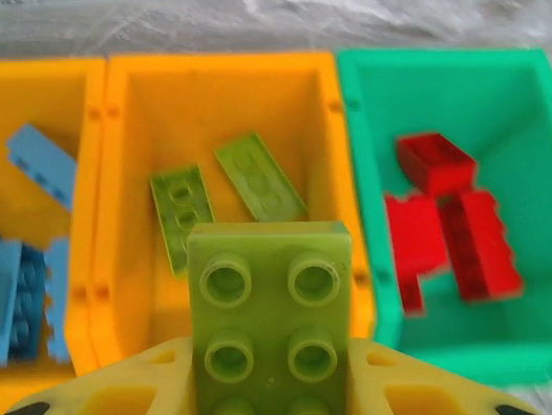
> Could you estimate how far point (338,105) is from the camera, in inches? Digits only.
8.4
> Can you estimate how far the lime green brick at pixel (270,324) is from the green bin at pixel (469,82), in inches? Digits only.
8.7
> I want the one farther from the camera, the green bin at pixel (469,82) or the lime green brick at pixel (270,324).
green bin
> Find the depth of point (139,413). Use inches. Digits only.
2.8
